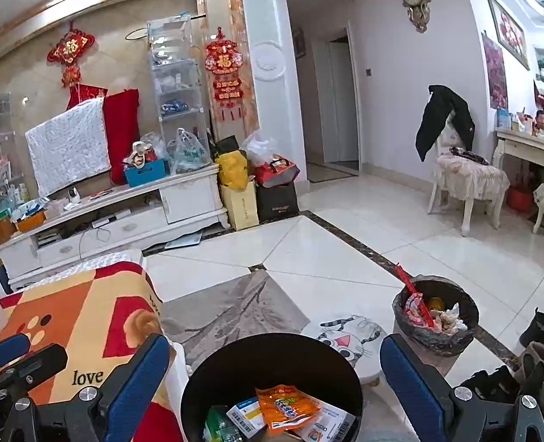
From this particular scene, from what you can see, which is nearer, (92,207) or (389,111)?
(92,207)

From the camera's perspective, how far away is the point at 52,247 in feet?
4.795

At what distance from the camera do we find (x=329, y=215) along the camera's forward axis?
6.639 ft

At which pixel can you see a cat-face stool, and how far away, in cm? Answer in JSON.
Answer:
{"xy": [349, 337], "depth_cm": 67.8}

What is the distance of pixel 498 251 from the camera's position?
50.39 inches

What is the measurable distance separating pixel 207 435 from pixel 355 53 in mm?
3668

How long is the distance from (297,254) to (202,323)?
685mm

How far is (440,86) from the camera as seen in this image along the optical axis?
5.197 feet

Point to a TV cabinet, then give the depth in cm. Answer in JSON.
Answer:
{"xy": [117, 219], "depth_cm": 165.2}

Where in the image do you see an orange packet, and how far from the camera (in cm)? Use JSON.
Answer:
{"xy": [288, 406], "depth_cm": 29.3}

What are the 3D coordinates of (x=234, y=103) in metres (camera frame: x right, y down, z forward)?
(-0.290, -0.954, 1.998)

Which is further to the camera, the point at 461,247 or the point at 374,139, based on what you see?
the point at 374,139

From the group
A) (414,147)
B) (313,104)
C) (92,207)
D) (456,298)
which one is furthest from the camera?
(313,104)

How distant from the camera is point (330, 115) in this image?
3863mm

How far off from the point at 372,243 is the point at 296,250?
0.469 metres

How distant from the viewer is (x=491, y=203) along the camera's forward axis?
5.426 feet

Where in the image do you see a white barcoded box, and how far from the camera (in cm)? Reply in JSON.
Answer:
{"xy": [245, 417], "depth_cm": 24.9}

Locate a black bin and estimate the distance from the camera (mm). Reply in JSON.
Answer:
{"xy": [269, 347], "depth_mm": 328}

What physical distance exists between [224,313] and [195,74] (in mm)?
1612

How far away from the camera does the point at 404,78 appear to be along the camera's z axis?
2.251 m

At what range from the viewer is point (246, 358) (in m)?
0.325

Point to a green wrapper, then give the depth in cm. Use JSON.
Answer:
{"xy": [217, 434], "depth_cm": 23.4}

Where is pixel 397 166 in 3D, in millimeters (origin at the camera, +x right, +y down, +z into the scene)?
(1386, -650, 2728)
